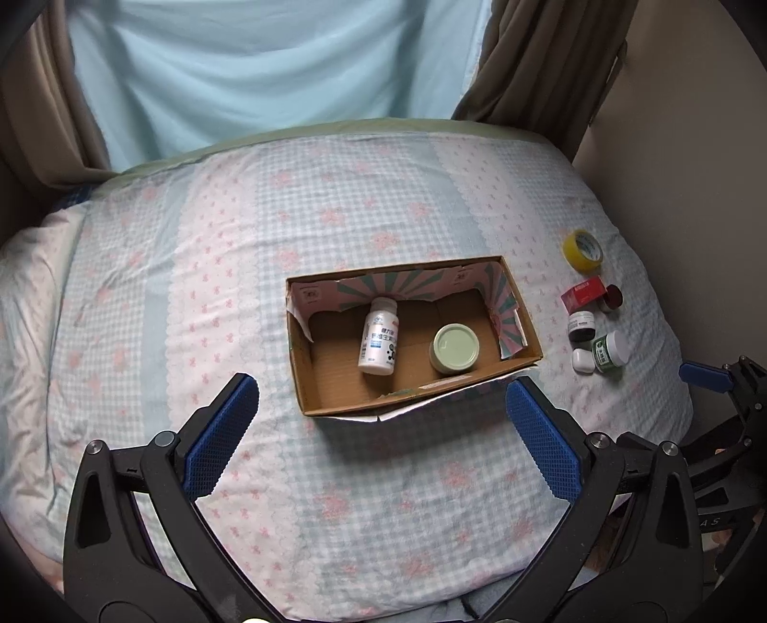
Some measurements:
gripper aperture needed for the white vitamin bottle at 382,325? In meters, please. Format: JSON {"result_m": 0.046}
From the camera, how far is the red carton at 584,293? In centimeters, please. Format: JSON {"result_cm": 47.5}
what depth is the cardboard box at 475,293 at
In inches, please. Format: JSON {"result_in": 19.2}
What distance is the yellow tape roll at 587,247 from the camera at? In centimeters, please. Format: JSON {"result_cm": 56.7}
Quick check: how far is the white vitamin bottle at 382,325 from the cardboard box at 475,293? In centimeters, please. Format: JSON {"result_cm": 18.6}
